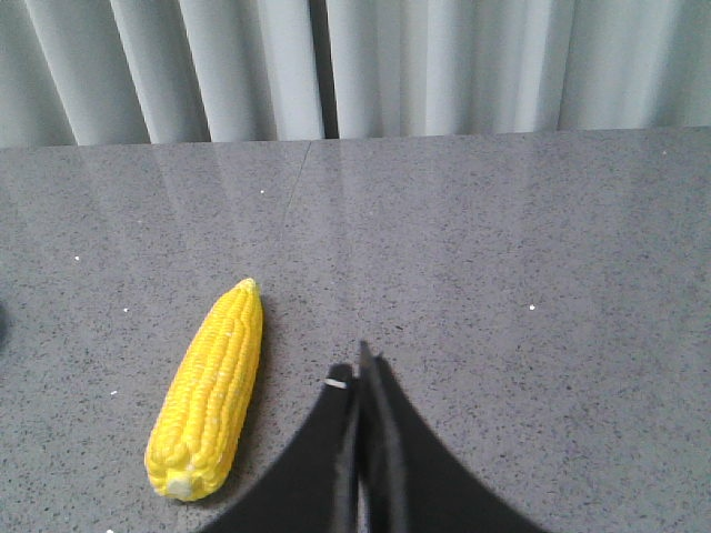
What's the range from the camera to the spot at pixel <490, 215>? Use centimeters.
54.3 cm or so.
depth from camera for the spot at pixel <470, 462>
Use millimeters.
Close to 327 mm.
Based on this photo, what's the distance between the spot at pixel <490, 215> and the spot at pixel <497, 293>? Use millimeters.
I'd say 119 mm.
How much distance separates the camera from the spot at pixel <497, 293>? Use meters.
I'd estimate 0.448 m.
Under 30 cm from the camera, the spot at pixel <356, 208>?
no
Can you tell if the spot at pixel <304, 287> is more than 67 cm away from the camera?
no
